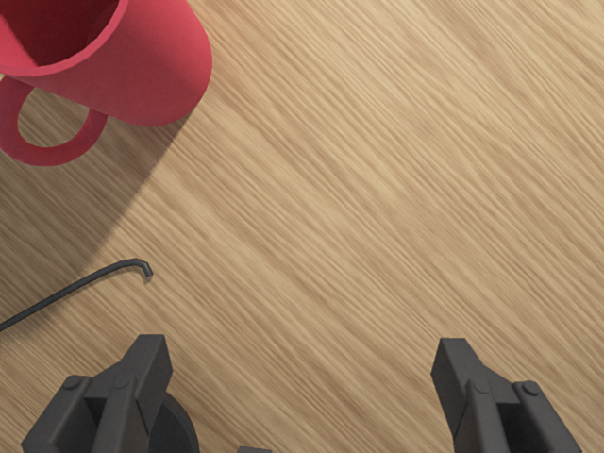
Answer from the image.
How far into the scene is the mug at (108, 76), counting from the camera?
154 mm
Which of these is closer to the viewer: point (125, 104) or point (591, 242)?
Point (125, 104)
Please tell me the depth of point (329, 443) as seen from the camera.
255 mm
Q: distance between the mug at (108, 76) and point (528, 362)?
288 mm
